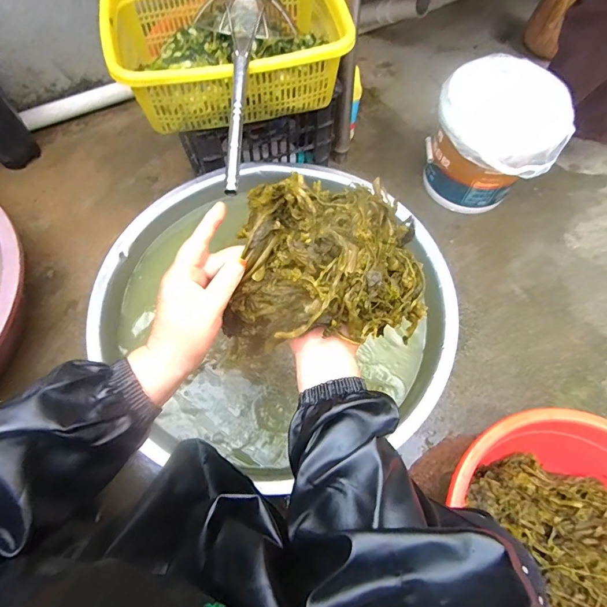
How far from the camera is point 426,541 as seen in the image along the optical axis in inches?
10.68

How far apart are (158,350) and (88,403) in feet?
0.224

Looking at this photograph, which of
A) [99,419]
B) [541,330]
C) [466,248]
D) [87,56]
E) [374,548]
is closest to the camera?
[374,548]

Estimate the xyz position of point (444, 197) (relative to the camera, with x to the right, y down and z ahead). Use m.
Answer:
(0.363, -0.273, 1.003)

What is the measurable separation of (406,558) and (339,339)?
18.6 cm

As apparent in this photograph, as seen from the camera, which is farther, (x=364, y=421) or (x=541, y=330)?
(x=541, y=330)

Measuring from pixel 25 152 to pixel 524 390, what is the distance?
4.428ft

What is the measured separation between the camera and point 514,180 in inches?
36.49

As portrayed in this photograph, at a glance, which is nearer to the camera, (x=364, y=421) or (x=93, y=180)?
(x=364, y=421)

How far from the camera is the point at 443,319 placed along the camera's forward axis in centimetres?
71.4

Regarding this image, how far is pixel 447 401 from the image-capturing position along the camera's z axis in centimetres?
81.1

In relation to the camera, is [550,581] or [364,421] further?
[550,581]

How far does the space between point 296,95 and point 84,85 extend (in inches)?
30.28

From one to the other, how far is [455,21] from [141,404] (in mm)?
1625

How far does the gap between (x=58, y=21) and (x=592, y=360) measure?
60.16 inches

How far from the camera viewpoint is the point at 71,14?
3.283ft

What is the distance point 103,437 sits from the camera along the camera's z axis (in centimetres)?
30.5

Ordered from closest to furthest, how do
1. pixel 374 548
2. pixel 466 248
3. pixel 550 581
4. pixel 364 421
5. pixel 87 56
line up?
pixel 374 548
pixel 364 421
pixel 550 581
pixel 466 248
pixel 87 56

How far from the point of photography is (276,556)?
0.364 metres

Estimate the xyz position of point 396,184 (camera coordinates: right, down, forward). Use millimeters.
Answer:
(254, -325, 1069)

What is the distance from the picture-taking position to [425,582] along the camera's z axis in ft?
0.882

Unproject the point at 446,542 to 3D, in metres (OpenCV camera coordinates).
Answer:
(0.099, 0.167, 0.272)

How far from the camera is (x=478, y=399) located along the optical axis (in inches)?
32.16
